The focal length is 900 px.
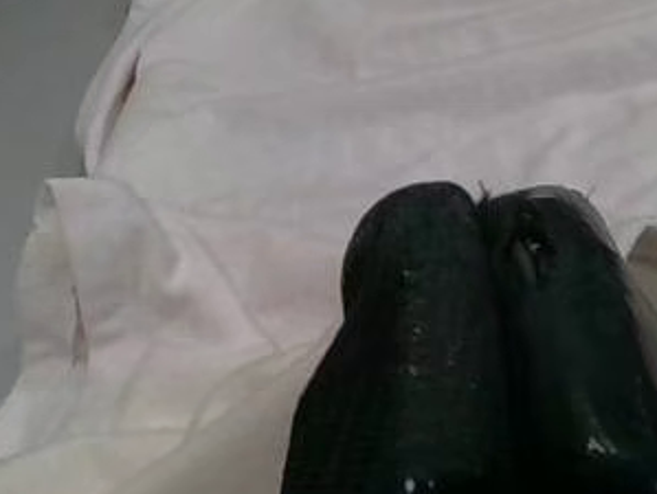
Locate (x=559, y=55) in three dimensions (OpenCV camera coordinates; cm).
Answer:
(7.3, -6.0, 27.3)

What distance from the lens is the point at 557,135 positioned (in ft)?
0.794

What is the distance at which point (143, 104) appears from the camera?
0.358m

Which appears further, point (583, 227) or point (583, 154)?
point (583, 154)

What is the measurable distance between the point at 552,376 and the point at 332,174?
0.213m

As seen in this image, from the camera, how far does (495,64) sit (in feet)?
0.936

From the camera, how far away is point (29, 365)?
249 mm

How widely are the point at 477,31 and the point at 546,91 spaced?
0.057m

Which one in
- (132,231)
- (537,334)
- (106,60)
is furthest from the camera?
(106,60)

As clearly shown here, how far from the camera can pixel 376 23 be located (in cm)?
34.4

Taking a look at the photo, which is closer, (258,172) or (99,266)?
(99,266)

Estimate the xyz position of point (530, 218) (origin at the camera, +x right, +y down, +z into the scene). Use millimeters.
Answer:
(18, -3, 79)

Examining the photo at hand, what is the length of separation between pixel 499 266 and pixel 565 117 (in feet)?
0.598

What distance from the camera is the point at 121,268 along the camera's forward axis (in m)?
0.225

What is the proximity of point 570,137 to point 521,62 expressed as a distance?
2.00 inches

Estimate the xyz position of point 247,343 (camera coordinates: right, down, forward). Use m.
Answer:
(-0.020, 0.024, 0.230)

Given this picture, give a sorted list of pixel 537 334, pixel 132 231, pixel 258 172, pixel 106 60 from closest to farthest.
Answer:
1. pixel 537 334
2. pixel 132 231
3. pixel 258 172
4. pixel 106 60

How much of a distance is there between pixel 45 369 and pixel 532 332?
7.88 inches

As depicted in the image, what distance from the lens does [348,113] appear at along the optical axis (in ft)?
0.980

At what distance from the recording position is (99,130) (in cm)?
35.9

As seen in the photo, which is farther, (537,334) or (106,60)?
(106,60)

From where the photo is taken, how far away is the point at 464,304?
6.9cm
